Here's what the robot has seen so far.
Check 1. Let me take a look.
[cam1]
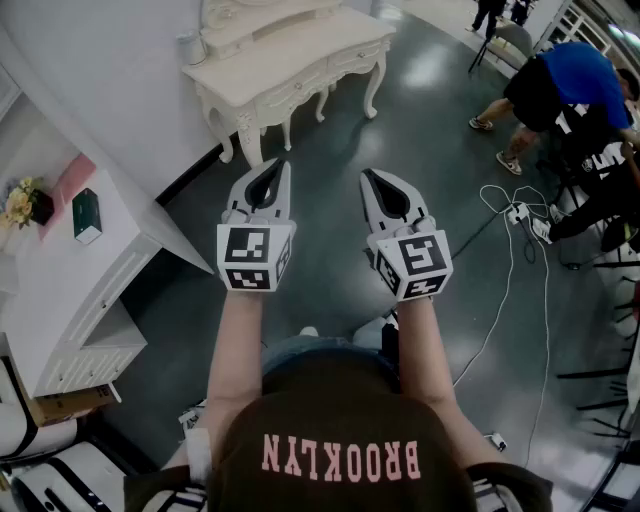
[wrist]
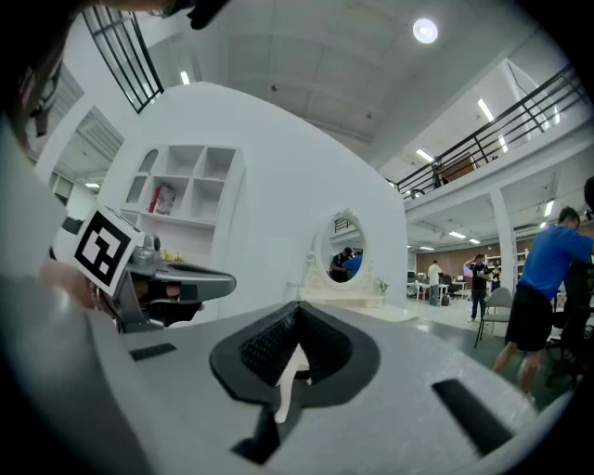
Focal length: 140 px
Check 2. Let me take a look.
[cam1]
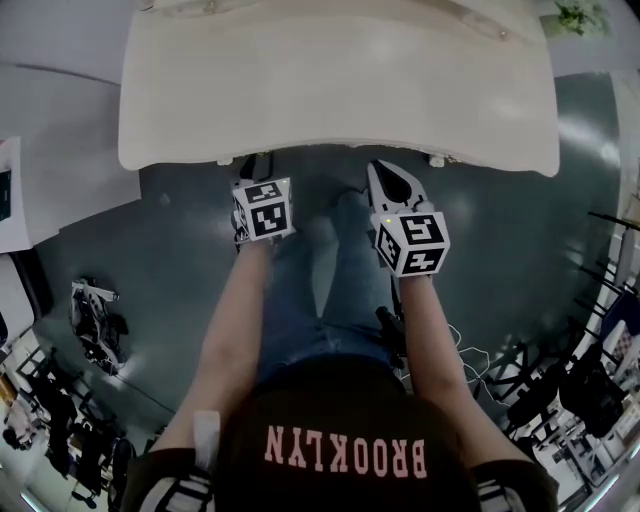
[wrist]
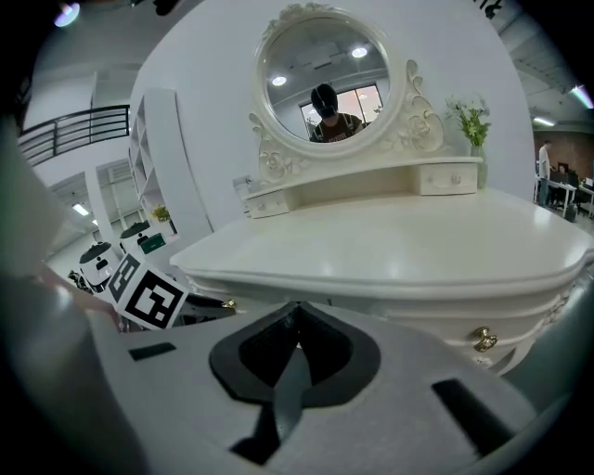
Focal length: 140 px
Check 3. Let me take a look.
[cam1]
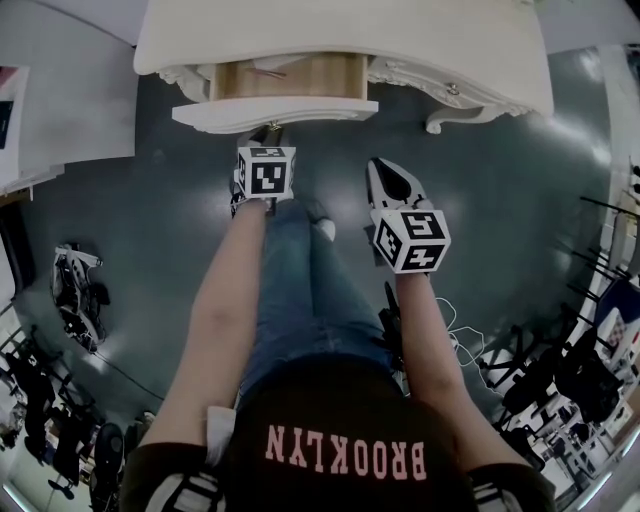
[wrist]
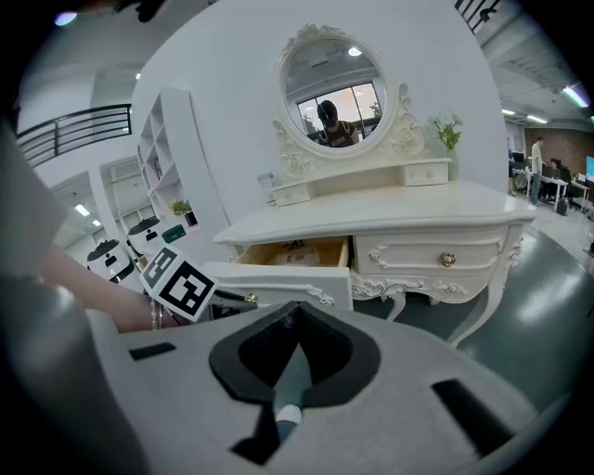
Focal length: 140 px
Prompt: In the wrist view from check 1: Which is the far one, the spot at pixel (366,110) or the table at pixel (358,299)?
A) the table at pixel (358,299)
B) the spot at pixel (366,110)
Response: B) the spot at pixel (366,110)

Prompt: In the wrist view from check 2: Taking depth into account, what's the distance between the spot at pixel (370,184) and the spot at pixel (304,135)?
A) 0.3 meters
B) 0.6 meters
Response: A) 0.3 meters

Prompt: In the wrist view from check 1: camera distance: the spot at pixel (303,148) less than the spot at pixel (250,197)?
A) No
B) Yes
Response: A) No

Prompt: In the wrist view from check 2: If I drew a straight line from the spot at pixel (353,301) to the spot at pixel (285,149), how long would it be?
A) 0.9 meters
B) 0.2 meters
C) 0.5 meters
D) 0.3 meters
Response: C) 0.5 meters

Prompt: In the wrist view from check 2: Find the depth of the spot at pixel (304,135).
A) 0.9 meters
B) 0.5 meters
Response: B) 0.5 meters

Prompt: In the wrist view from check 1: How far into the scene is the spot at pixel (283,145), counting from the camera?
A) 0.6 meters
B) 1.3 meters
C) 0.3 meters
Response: B) 1.3 meters

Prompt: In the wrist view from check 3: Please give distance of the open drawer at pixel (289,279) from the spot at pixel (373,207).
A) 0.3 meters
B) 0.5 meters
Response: A) 0.3 meters

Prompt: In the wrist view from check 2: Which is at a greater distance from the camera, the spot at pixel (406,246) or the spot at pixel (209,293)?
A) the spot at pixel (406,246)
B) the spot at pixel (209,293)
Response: B) the spot at pixel (209,293)

